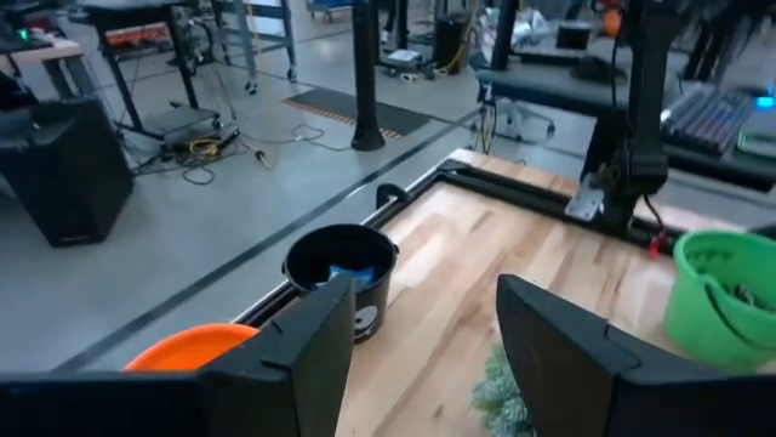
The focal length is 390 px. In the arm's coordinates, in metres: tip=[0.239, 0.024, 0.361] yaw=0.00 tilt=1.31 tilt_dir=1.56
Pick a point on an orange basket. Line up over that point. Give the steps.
Orange basket: at (200, 344)
Where the gripper would land: below the image
Error right in the image ≈ -0.197 m
Error up in the image ≈ 0.177 m
Image right, in the arm's axes = (cos(yaw), sin(yaw)) = (cos(0.00), sin(0.00)) = (1.000, 0.000)
Image up, in the arm's axes = (-sin(yaw), cos(yaw)) = (0.000, 1.000)
Move = error right * image right + error up * image up = -0.197 * (1.000, 0.000) + 0.177 * (0.000, 1.000) = (-0.197, 0.177) m
New position = tip + move = (0.239, 0.024) + (-0.197, 0.177) = (0.042, 0.201) m
Distance to move = sqrt((-0.197)^2 + 0.177^2) = 0.265 m
Lined up to begin with (within 0.02 m)? 0.265 >= 0.02, so no
